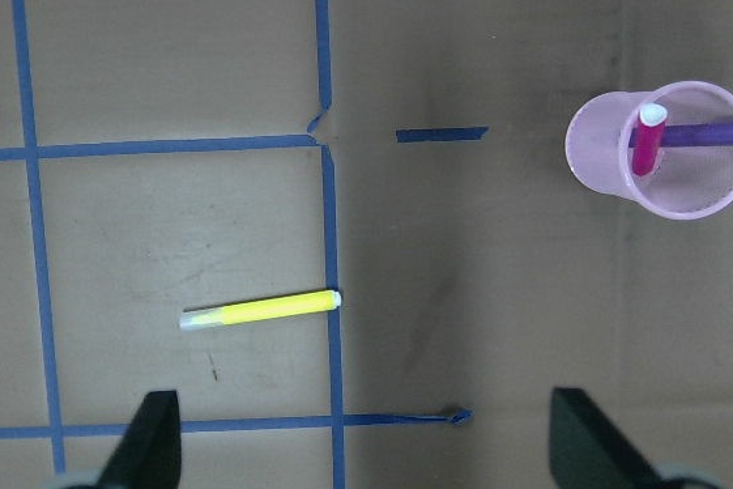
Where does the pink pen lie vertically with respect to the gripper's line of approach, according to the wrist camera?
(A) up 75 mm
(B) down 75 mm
(A) up 75 mm
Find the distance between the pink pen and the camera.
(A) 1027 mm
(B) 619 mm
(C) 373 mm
(C) 373 mm
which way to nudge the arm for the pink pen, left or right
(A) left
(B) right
(B) right
